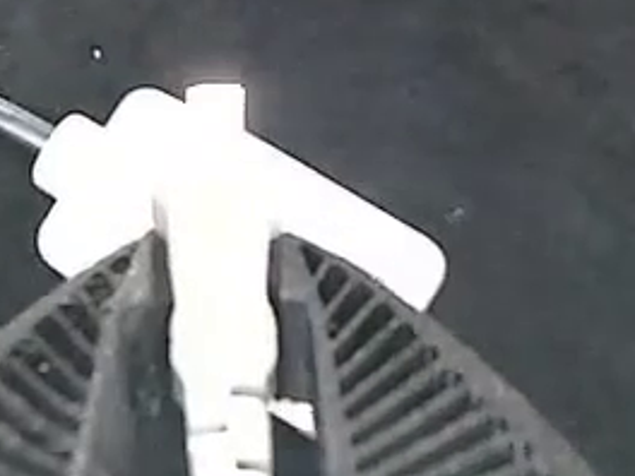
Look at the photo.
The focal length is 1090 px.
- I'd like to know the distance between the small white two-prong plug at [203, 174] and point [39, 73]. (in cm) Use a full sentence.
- A straight line from the small white two-prong plug at [203, 174] to point [39, 73] would be 5.1 cm long.
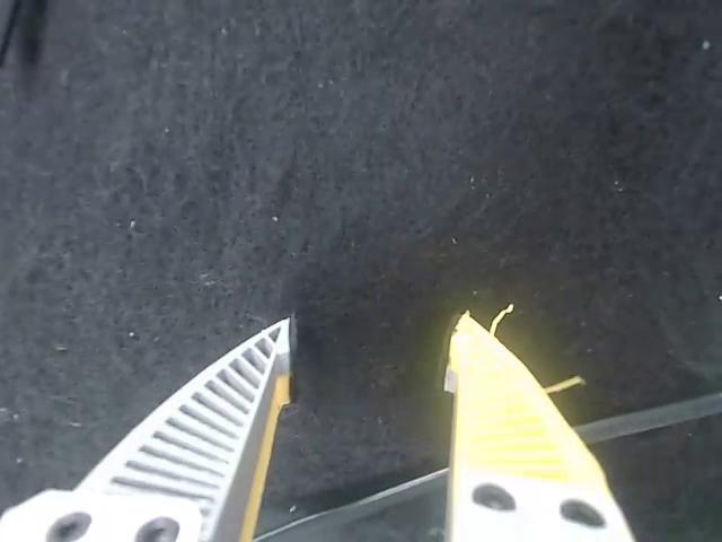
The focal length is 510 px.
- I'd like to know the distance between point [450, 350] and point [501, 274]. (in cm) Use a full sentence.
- A straight line from point [450, 350] to point [501, 274] would be 2.3 cm long.
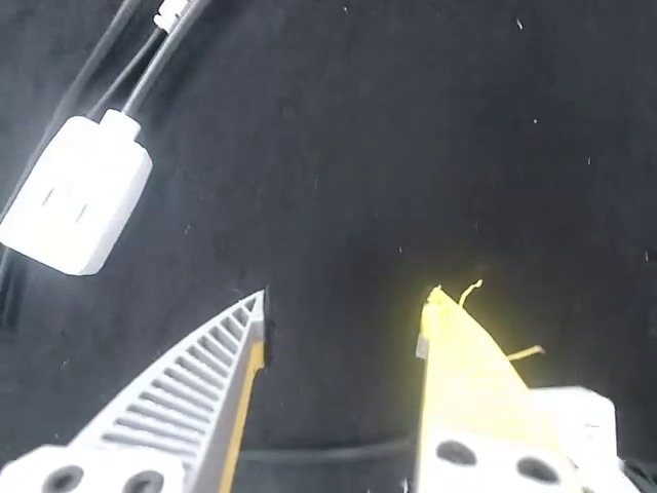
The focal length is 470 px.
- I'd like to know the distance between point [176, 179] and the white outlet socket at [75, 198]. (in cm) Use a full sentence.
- A straight line from point [176, 179] to the white outlet socket at [75, 198] would be 3.6 cm long.
